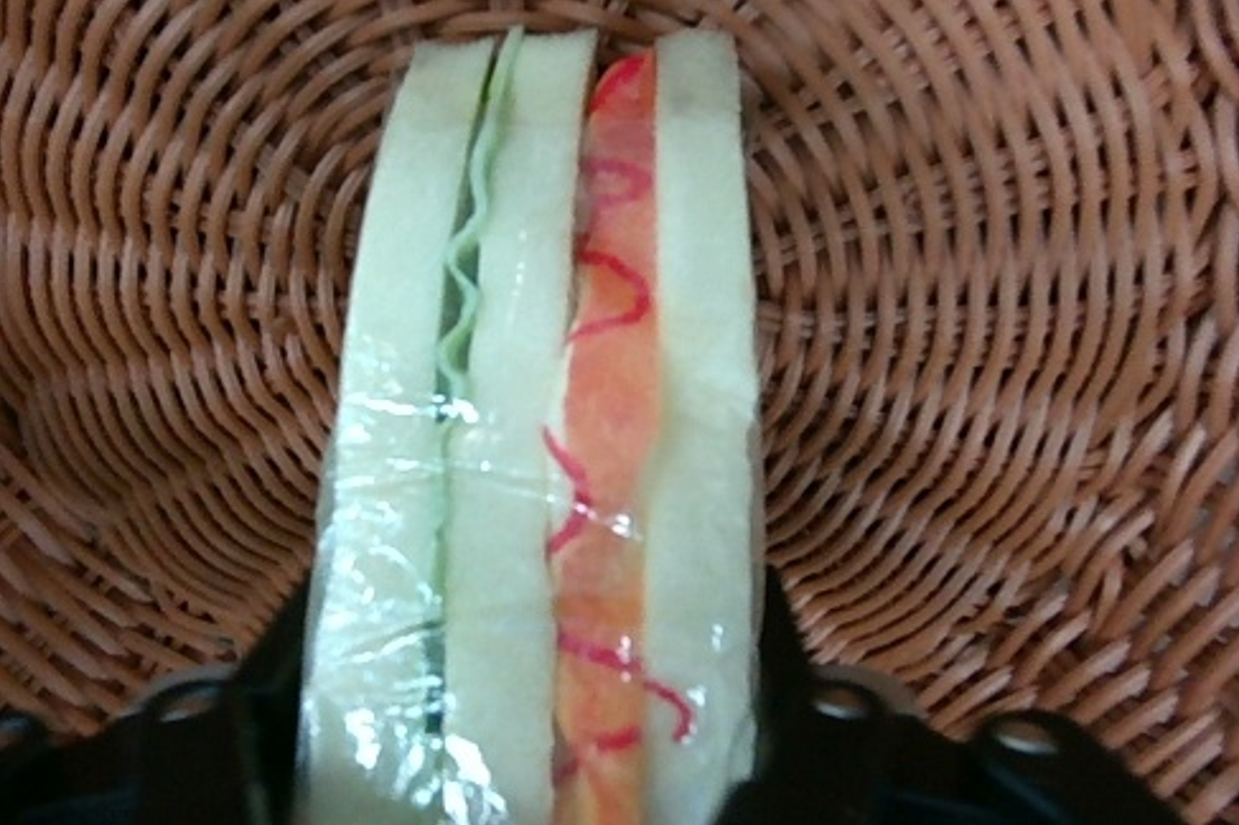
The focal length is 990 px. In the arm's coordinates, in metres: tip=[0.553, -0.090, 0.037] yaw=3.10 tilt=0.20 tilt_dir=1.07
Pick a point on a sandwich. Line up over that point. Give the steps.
Sandwich: pixel (538, 507)
Going straight down, the gripper lands at: (571, 522)
Gap right in the picture: about 0.006 m (as if seen from straight overhead; perspective puts the point's pixel left of the landing spot)
Gap up in the picture: about 0.043 m
Picture right, in the arm's axes = (cos(yaw), sin(yaw)) = (cos(3.10), sin(3.10)) = (-0.999, 0.042)
Picture up, in the arm's axes = (-sin(yaw), cos(yaw)) = (-0.042, -0.999)
Move = gap right * picture right + gap up * picture up = 0.006 * (-0.999, 0.042) + 0.043 * (-0.042, -0.999) = (-0.008, -0.043) m
Goal = tip + move = (0.553, -0.090) + (-0.008, -0.043) = (0.545, -0.133) m
Distance to move = sqrt((-0.008)^2 + (-0.043)^2) = 0.044 m
Lined up to begin with (within 0.02 m)? 0.044 >= 0.02, so no
